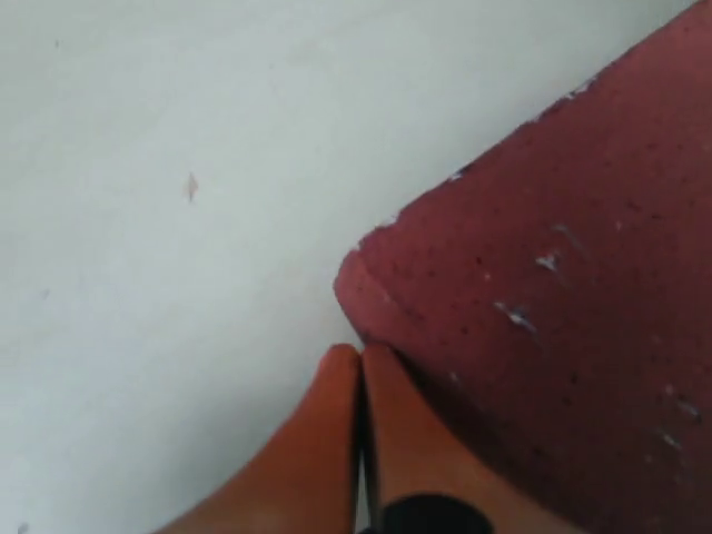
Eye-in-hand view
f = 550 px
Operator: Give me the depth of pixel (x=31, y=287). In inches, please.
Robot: The camera is 5.6 inches from pixel (x=31, y=287).
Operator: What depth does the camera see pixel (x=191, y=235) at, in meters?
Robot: The depth is 0.152 meters.
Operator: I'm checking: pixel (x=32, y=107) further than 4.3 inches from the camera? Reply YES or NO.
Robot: YES
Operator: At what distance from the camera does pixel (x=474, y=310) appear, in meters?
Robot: Roughly 0.110 meters from the viewpoint.
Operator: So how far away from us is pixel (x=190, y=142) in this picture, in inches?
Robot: Its depth is about 6.2 inches.
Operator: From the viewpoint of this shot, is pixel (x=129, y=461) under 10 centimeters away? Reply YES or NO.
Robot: NO
